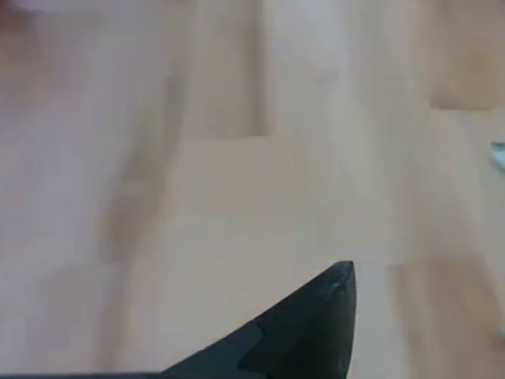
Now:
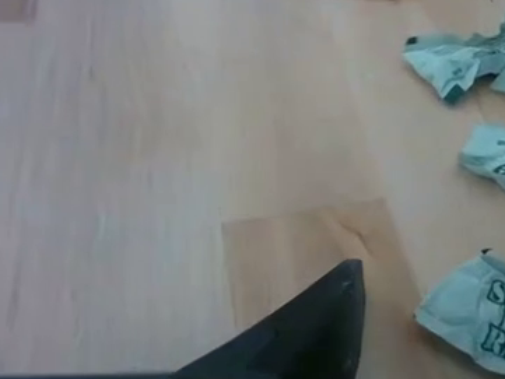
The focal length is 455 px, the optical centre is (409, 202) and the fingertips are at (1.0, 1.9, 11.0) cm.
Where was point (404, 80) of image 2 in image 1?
[493, 172]
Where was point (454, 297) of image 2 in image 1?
out of view
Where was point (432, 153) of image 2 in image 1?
out of view
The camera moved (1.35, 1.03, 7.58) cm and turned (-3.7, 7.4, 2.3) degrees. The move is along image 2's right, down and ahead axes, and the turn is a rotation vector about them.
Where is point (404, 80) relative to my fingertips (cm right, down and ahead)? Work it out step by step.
Match in image 1: (493, 172)
Lens distortion: small
With the camera's turn undone = (493, 172) rotated by (3.7, -7.4, -2.3) degrees = (432, 141)
Disparity in y = 141 − 80 = 61 px
Pixels from centre = 141 − 202 = -61 px
Depth = (focal length × move down − pixels from centre × move ahead) ÷ disparity = (455 × 1.03 − (-61) × 7.58) ÷ 61 = (468.65 − (-462.38)) ÷ 61 = 931.03 ÷ 61 = 15.3 cm
Right of the camera = (x − centre x) × depth ÷ focal length = (404 − 409) × 15.3 ÷ 455 = -0.2 cm
Down from the camera = (y − centre y) × depth ÷ focal length = (80 − 202) × 15.3 ÷ 455 = -4.1 cm
From the fingertips = (right, down, depth) − fingertips = (-0.2, -4.1, 15.3) − (1.0, 1.9, 11.0) = (-1.2, -6.0, 4.3) cm
Is that point where the fingertips would close? no
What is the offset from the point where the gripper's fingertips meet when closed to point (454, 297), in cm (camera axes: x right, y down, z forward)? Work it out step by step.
Match in image 1: out of view, so can't triangulate
Depth ≈ 10.8 cm
Right of the camera = (x − centre x) × depth ÷ focal length = (454 − 409) × 10.8 ÷ 455 = 1.1 cm
Down from the camera = (y − centre y) × depth ÷ focal length = (297 − 202) × 10.8 ÷ 455 = 2.3 cm
From the fingertips = (right, down, depth) − fingertips = (1.1, 2.3, 10.8) − (1.0, 1.9, 11.0) = (0.1, 0.4, -0.2) cm
Is that point where the fingertips would close? yes
